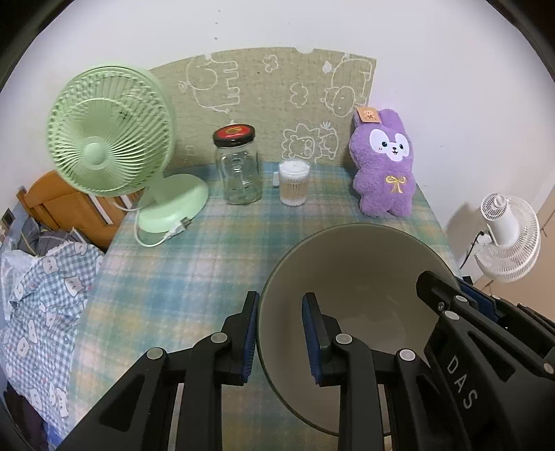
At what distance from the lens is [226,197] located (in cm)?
38.5

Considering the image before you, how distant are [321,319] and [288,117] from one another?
41.1cm

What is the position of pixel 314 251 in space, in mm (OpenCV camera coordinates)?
(21, 6, 131)

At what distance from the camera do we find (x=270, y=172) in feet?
1.491

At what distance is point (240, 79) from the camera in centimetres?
31.7

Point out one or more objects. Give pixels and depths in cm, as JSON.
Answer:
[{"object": "purple plush rabbit", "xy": [385, 169], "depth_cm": 33.2}, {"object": "plaid-clothed table", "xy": [194, 263], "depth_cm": 32.1}, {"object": "black-and-red lid", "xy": [234, 136], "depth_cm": 29.9}, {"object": "pale green desk fan", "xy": [110, 138], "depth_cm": 17.3}]

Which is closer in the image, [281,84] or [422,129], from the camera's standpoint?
[281,84]

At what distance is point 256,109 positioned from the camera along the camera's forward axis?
1.210 feet

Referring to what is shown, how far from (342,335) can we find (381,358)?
0.063ft

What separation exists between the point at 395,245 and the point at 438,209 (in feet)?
2.039

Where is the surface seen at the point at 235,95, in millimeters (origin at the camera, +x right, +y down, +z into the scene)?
(-87, -289, 343)

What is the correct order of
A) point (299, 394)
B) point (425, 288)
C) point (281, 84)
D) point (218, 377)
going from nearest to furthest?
point (218, 377) → point (299, 394) → point (425, 288) → point (281, 84)

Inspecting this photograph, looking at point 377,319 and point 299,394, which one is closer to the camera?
point 299,394

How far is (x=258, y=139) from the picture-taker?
42.7 cm

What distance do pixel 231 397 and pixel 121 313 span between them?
0.217 meters

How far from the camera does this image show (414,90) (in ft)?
0.963

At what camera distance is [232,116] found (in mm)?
382

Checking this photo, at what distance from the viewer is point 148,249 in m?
0.337
